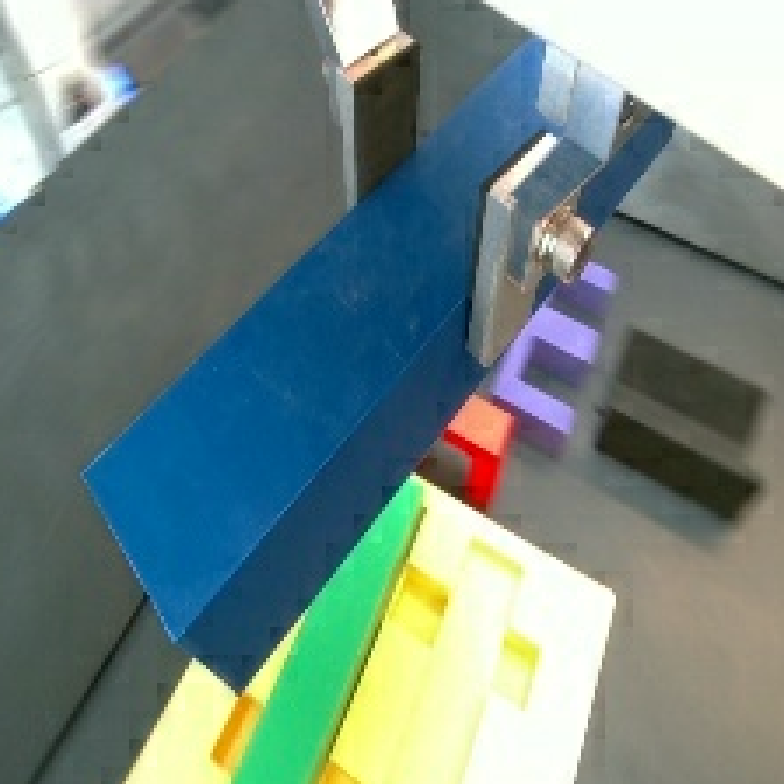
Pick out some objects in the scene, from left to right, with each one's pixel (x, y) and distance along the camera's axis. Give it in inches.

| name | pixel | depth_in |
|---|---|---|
| red plastic block | [481, 432] | 16.0 |
| purple E-shaped block | [558, 344] | 19.3 |
| purple E-shaped block | [593, 288] | 20.8 |
| black block | [673, 418] | 19.0 |

